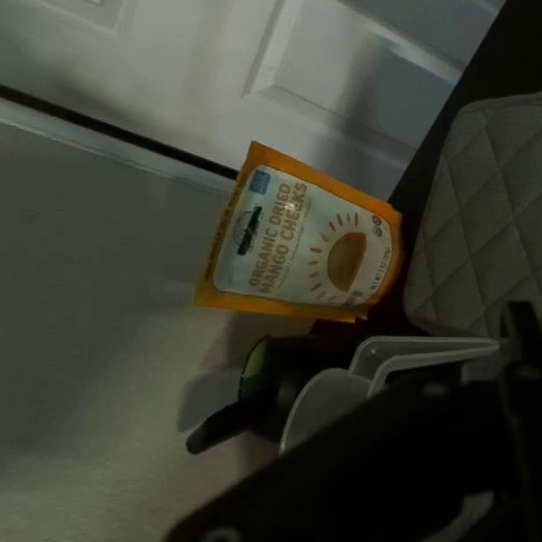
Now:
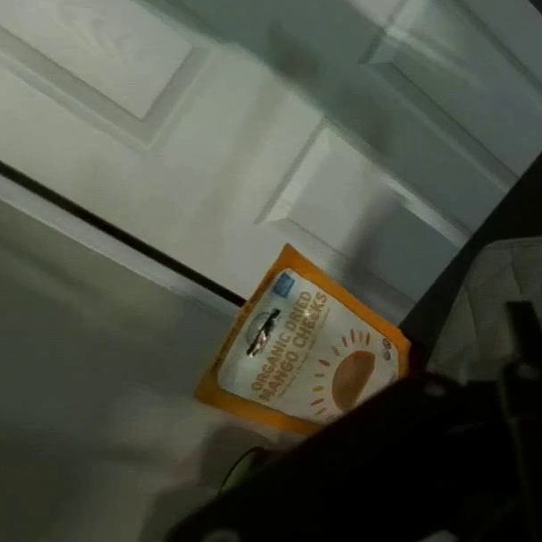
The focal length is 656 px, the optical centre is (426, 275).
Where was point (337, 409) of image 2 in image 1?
[337, 290]
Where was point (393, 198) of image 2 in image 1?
[380, 44]
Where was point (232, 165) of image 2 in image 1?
[205, 36]
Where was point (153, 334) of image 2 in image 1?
[160, 228]
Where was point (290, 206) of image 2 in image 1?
[273, 71]
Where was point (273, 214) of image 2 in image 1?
[258, 83]
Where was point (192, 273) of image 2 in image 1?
[189, 156]
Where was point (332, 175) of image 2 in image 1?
[311, 30]
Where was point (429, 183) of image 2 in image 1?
[416, 22]
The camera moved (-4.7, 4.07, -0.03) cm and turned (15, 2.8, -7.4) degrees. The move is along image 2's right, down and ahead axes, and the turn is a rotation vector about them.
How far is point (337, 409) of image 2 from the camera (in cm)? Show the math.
In image 1: (337, 290)
Lens distortion: small
Corrected for the turn = (337, 290) rotated by (-15, -2.8, 7.4) degrees = (287, 453)
Parallax in x = 287 - 337 = -50 px
Pixels from centre = 287 - 426 = -139 px
Depth = (focal length * move right - pixels from centre * move ahead) / parallax = (656 * (-4.7) - (-139) * (-0.03)) / (-50) = (-3083.2 - 4.17) / (-50) = -3087.37 / (-50) = 61.7 cm
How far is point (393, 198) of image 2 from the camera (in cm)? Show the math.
In image 1: (380, 44)
Lens distortion: small
Corrected for the turn = (380, 44) rotated by (-15, -2.8, 7.4) degrees = (369, 218)
Parallax in x = 369 - 393 = -24 px
Pixels from centre = 369 - 426 = -57 px
Depth = (focal length * move right - pixels from centre * move ahead) / parallax = (656 * (-4.7) - (-57) * (-0.03)) / (-24) = (-3083.2 - 1.71) / (-24) = -3084.91 / (-24) = 128.5 cm
